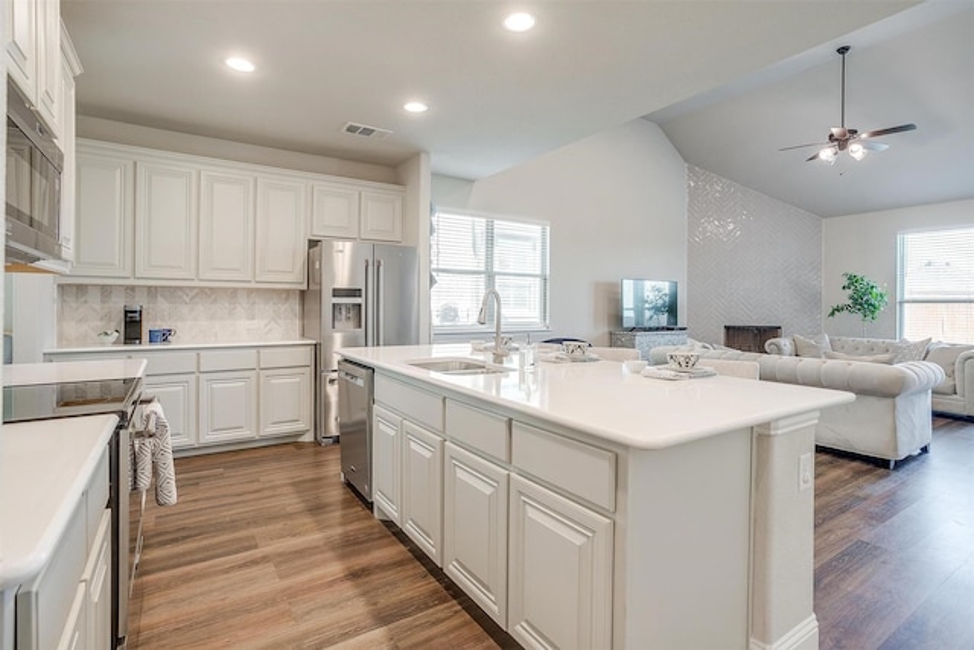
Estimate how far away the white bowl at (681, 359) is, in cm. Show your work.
Edge pixels: (667, 359), (699, 359)
Physical size ≈ 14.1 cm
Size in the image = 699 − 667 = 32 px
Focal length ≈ 510 px
Depth = focal length × physical size / size in the image = 510 × 14.1 / 32 = 224.7 cm
